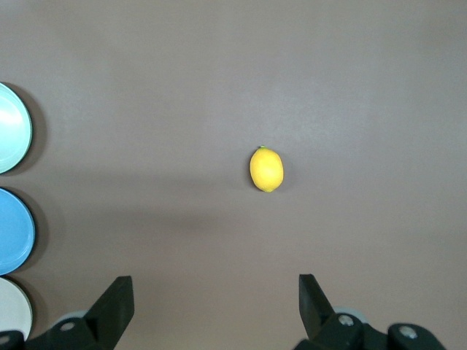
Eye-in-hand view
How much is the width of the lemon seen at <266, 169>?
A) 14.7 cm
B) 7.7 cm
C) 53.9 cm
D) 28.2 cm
B
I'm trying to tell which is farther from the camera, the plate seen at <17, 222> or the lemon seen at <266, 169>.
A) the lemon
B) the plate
B
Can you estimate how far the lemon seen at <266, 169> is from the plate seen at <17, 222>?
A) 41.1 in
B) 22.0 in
B
